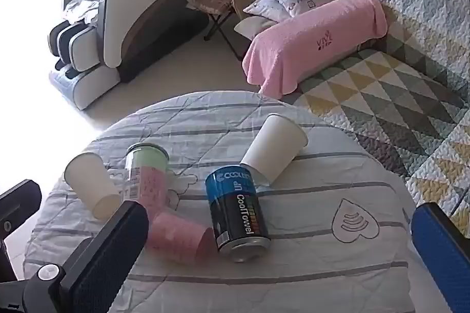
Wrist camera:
Cutting a strip off one side of this photo to lose the green-and-pink can @ (148, 161) but keep the white paper cup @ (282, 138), which side should I cut, left or right? Answer: Left
Compared with the white paper cup, which side edge of the frame is the green-and-pink can @ (148, 161) closer to, left or right? Answer: Left
If the photo were rotated 90 degrees clockwise, which would be further left: the white paper cup or the blue-and-black can @ (242, 237)? Answer: The blue-and-black can
